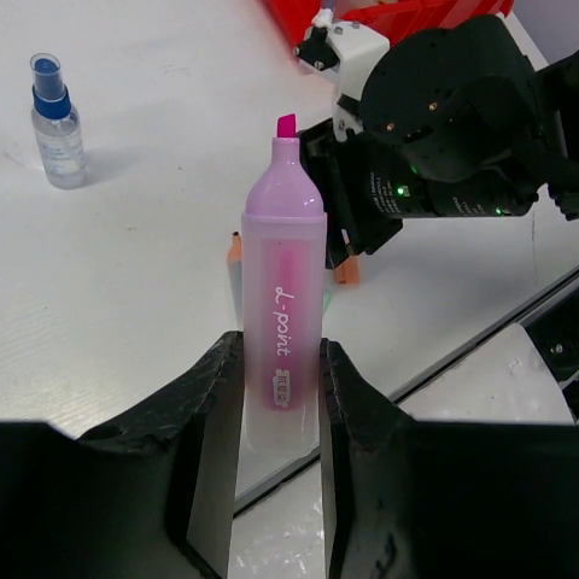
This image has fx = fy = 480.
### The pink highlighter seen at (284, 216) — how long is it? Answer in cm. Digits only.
9.8

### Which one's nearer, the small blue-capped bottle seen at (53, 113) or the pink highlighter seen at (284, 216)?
pink highlighter

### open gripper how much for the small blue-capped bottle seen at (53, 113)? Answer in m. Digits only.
0.030

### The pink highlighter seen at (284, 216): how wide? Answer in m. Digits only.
0.022

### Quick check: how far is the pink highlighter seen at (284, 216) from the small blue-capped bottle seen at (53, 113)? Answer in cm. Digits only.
27.7

